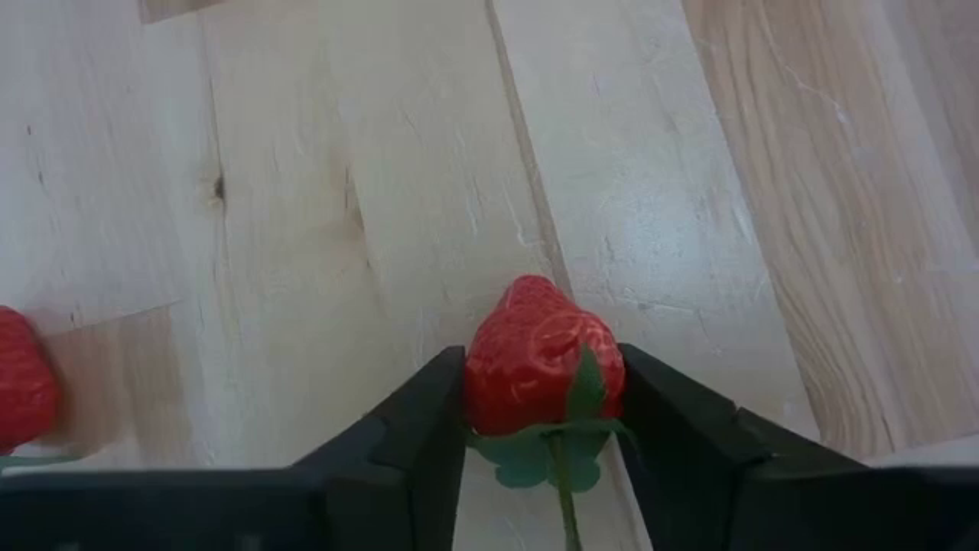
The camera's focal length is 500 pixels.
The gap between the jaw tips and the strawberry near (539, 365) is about 2.6 cm.
